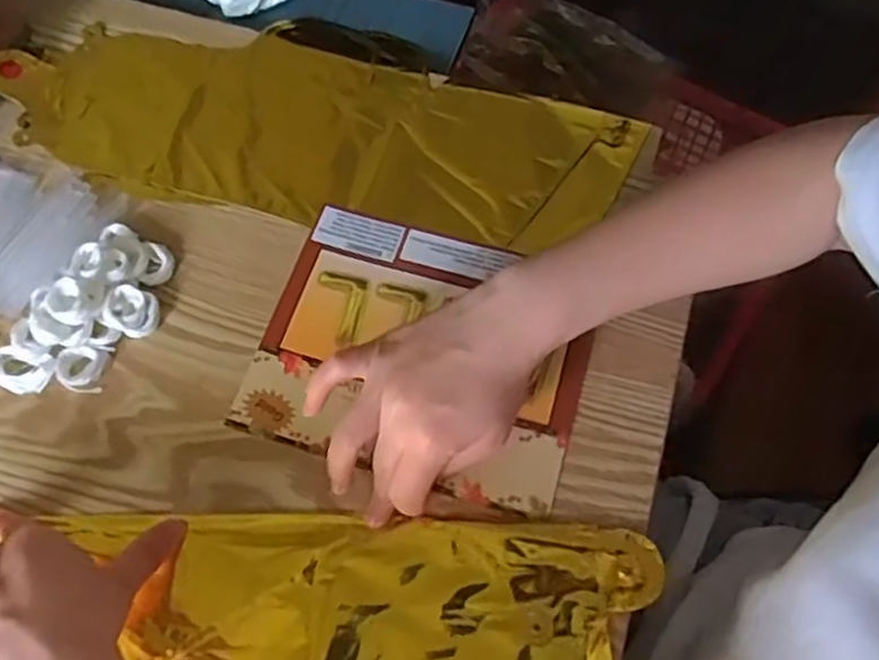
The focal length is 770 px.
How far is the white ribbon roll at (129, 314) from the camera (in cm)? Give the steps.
Edges: (106, 298), (158, 324)
Real span ≈ 3.6 cm
Span in pixels = √((158 − 106)² + (324 − 298)²) = 58 px
Depth = focal length × real span ÷ span in pixels = 770 × 3.6 ÷ 58 = 47.8 cm
